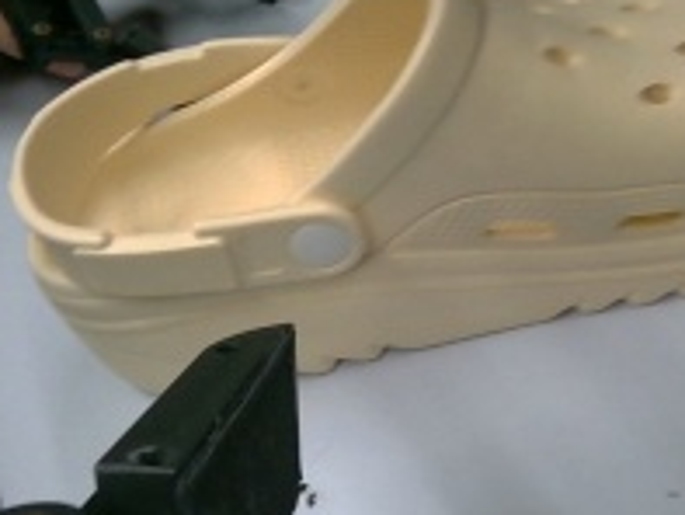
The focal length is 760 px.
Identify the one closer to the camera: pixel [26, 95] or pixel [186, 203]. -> Pixel [186, 203].
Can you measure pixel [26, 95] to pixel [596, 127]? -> 32.9 cm.
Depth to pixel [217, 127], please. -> 25.4 cm.
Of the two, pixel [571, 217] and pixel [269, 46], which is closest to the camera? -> Pixel [571, 217].
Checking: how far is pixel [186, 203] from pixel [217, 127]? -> 2.7 cm.
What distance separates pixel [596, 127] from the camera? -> 18.5 cm.
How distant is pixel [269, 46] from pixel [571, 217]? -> 11.2 cm.
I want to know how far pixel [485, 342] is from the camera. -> 23.2 cm.
